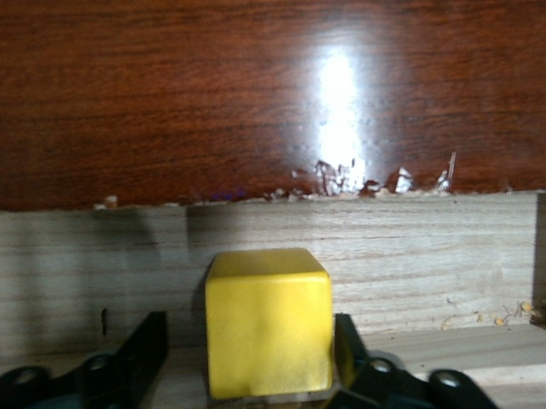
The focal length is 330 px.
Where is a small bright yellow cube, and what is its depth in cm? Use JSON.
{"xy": [268, 297], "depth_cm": 12.9}
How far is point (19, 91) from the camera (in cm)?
7.8
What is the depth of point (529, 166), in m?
0.091
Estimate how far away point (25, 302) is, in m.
0.164
